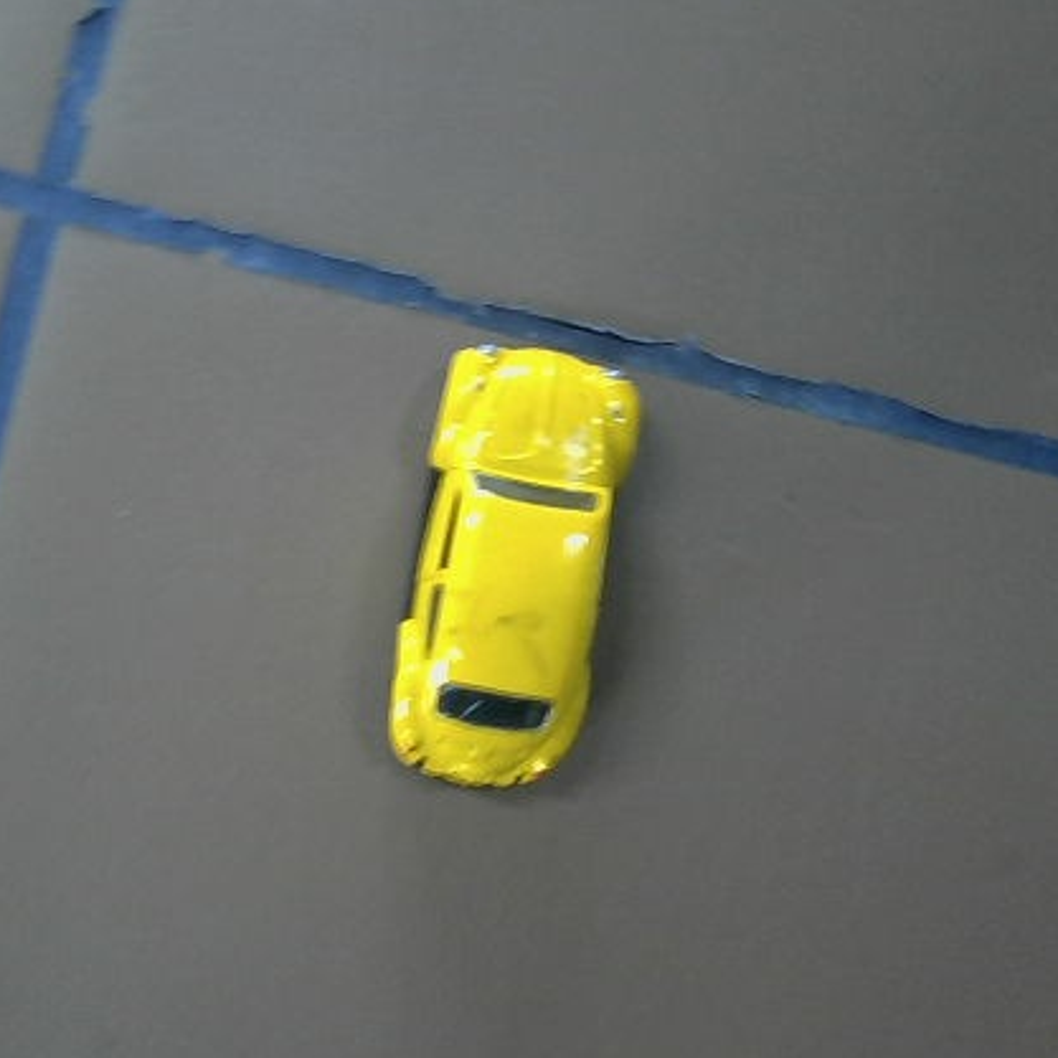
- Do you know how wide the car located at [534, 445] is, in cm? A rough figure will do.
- 4 cm.
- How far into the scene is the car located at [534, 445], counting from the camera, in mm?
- 274 mm.
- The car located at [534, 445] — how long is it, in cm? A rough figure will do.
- 11 cm.
